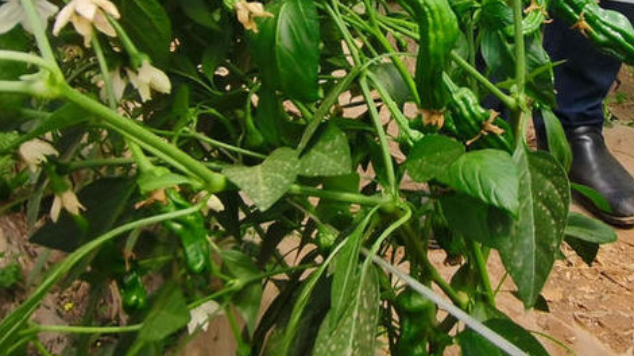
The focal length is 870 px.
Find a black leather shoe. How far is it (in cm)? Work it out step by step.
Position in the image: (603, 180)
Edges: (572, 127), (630, 227)
Size in pixels = √((630 - 572)² + (227 - 127)²) = 116 px
True size ≈ 15.1 cm
Depth = focal length × true size / size in pixels = 870 × 15.1 / 116 = 113.2 cm
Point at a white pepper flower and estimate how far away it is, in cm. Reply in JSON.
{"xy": [14, 3], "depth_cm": 34.4}
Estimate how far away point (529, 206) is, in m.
0.400
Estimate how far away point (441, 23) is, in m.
0.358
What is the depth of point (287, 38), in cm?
39.5
